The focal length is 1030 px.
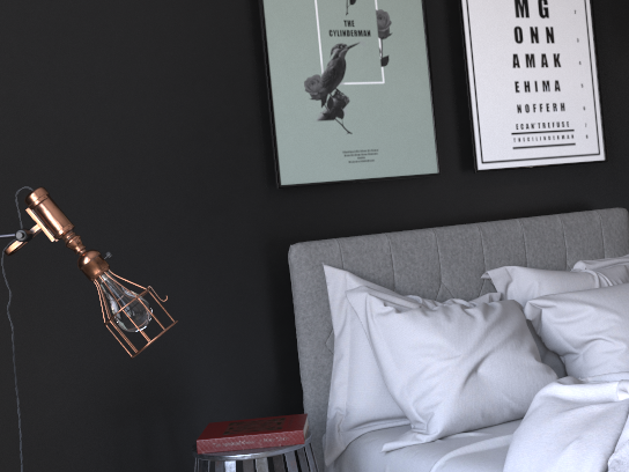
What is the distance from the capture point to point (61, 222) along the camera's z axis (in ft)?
9.89

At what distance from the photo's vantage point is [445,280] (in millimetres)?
4297

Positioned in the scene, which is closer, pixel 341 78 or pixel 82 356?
pixel 82 356

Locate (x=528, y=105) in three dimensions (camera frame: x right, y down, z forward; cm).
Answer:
(99, -60, 468)

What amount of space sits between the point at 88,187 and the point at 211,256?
0.54 meters

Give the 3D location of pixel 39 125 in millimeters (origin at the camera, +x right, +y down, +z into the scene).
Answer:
(-984, -397, 3723)

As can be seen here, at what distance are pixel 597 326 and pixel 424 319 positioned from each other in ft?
2.47

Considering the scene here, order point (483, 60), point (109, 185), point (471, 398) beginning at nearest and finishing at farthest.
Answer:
point (471, 398) → point (109, 185) → point (483, 60)

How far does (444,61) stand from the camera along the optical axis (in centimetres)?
453

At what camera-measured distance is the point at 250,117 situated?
410 centimetres

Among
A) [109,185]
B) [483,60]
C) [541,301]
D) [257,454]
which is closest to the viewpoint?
[257,454]

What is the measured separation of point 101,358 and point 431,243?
4.66 feet

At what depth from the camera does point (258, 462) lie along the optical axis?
3.26 metres

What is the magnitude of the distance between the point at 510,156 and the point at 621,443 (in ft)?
6.88

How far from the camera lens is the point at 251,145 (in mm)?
4093

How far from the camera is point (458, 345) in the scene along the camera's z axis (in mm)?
3677

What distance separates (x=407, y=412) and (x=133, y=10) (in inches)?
71.2

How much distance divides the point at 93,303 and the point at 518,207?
6.57 ft

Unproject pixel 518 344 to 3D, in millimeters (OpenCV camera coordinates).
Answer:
(757, 401, 3777)

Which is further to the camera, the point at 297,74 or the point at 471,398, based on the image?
the point at 297,74

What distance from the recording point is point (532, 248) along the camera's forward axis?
451cm

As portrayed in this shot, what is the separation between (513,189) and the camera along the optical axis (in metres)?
4.69

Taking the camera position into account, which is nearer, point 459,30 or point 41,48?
point 41,48
